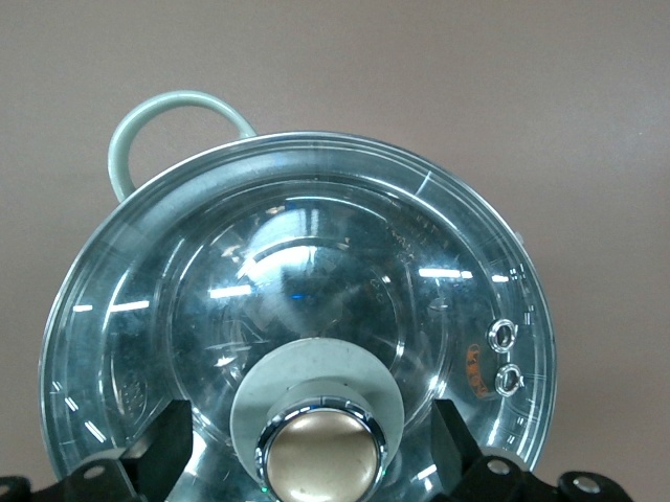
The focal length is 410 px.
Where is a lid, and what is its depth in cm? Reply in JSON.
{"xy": [273, 241], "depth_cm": 19.4}
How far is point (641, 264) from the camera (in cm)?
35.0
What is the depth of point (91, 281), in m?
0.178
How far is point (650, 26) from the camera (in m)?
0.330
